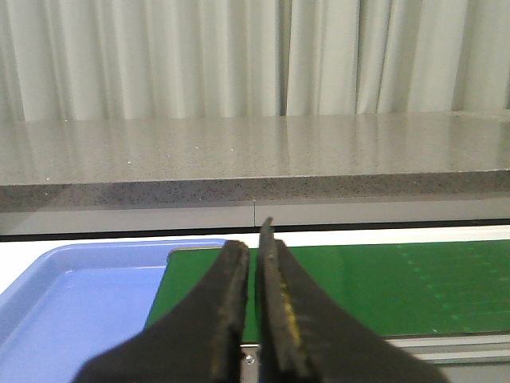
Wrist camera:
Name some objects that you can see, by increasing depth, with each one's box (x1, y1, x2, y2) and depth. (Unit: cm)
1. green board: [147, 240, 510, 342]; 35.9 cm
2. blue plastic tray: [0, 239, 224, 383]; 46.0 cm
3. white curtain: [0, 0, 510, 121]; 110.3 cm

